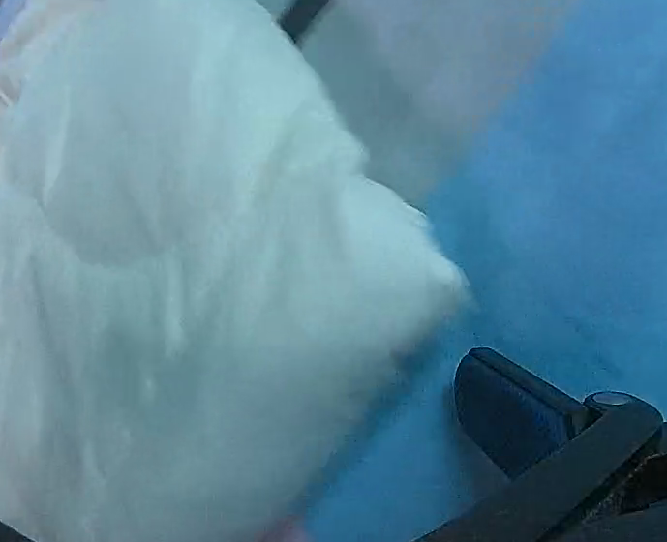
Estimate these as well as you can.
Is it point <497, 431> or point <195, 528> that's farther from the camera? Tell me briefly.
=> Farther: point <195, 528>
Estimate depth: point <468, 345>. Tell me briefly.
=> 14.3 centimeters, roughly.
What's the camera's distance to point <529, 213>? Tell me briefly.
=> 15.2 centimeters, roughly.
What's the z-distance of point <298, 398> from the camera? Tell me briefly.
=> Depth: 14.7 centimeters.
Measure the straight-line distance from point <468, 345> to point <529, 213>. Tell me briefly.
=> Best guess: 3.2 centimeters.
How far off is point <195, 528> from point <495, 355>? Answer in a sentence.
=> That's roughly 7.8 centimeters.
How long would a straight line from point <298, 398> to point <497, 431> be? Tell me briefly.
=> About 4.4 centimeters, straight-line.
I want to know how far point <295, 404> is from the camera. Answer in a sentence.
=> That's 14.7 centimeters.
